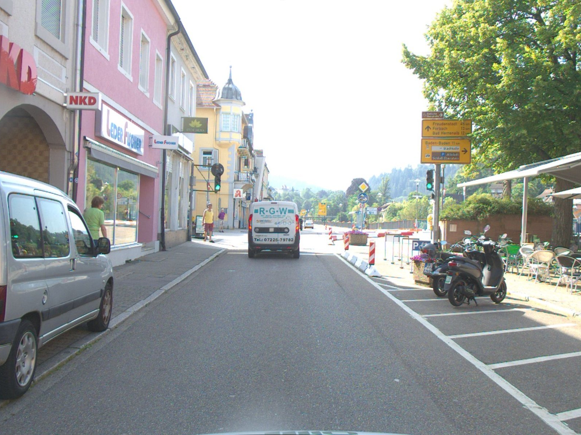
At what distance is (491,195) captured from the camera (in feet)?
87.2

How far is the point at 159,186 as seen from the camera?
20.2m

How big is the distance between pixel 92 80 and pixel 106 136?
1278mm

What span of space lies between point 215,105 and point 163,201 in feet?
109

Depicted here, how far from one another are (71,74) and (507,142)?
58.1 feet

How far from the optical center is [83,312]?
626cm

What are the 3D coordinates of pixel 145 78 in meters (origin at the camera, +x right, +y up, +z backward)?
(-4.42, 4.05, -17.73)

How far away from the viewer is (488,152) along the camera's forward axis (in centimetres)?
2760

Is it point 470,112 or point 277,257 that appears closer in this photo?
point 277,257

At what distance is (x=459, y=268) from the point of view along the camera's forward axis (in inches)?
397

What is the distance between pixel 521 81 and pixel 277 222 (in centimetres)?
915

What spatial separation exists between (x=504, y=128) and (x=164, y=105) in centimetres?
1167

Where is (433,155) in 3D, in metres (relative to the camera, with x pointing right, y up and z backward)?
(6.46, 2.68, -26.59)

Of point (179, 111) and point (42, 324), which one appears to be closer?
point (42, 324)

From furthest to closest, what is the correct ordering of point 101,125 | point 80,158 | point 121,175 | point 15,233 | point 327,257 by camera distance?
point 327,257
point 121,175
point 101,125
point 80,158
point 15,233

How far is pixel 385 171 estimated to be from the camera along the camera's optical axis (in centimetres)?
3297

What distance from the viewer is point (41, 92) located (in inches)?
386

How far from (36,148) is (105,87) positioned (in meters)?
2.87

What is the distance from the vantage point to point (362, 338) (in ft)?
23.7

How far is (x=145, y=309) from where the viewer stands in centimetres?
924

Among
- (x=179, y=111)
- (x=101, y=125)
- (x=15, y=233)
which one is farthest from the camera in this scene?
(x=179, y=111)

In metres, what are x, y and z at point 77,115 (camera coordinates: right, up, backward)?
(-4.15, 1.89, -11.31)

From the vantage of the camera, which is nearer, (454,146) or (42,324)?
(42,324)
